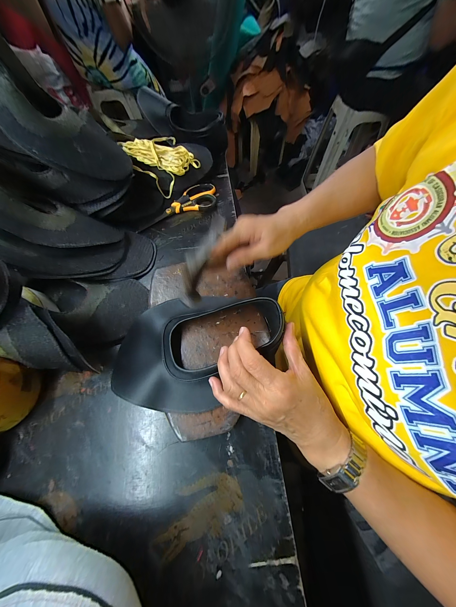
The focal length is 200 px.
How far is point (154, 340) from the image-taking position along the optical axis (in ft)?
0.95

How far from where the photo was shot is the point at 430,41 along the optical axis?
2.454 feet

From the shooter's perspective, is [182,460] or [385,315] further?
[182,460]

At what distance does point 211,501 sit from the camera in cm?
23.6

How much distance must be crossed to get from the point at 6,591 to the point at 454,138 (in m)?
0.51

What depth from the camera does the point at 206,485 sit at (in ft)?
0.80

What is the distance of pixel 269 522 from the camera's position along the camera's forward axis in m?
0.23

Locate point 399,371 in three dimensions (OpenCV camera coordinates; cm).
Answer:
(14.0, 5.6, 16.4)

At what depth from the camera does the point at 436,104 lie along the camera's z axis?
0.19m

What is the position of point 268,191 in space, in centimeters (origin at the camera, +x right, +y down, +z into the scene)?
(32.2, -89.3, 159.9)

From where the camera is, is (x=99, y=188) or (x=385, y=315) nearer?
(x=385, y=315)

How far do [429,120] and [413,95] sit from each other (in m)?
1.18

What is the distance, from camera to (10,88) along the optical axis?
24.7 cm

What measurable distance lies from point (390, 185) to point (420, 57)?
1.11m

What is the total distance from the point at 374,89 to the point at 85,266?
1348 millimetres

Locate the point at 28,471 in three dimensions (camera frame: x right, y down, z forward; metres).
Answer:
(-0.252, 0.213, 0.255)

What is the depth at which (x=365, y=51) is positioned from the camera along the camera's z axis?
2.550ft

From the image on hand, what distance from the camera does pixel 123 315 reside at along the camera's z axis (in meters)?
0.33

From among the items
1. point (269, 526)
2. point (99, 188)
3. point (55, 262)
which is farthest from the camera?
point (99, 188)

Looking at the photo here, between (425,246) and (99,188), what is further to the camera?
(99,188)

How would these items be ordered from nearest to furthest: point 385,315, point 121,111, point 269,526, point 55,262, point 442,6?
point 385,315 → point 269,526 → point 55,262 → point 442,6 → point 121,111

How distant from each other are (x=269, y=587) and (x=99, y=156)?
23.50 inches

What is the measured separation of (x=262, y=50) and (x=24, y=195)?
1.39 meters
